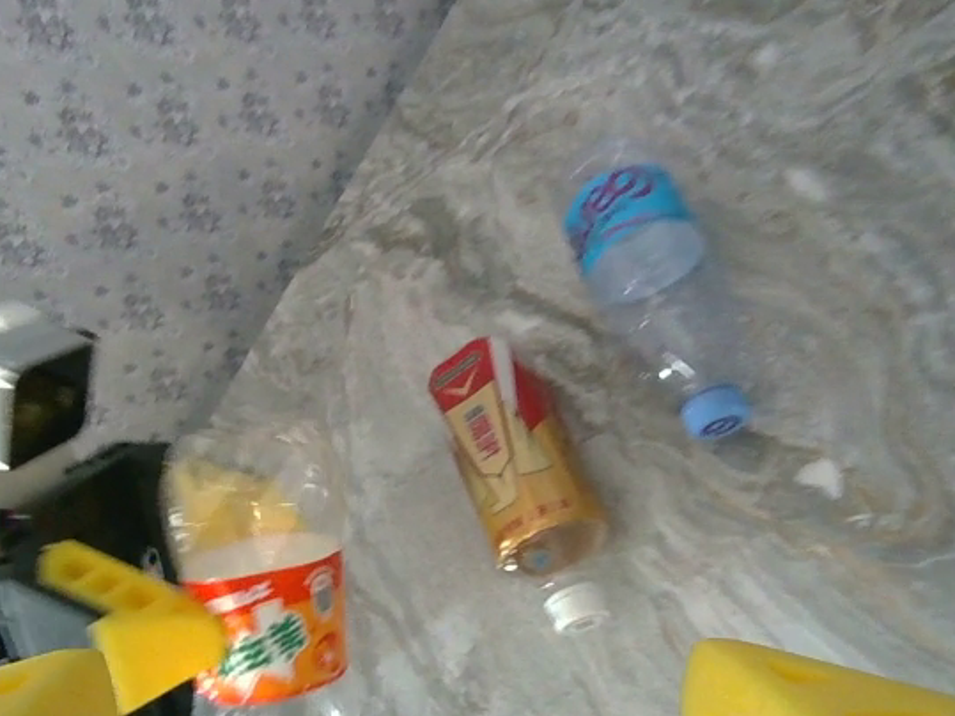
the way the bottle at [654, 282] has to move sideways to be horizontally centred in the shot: left.
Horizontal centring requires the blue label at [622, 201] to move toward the left.
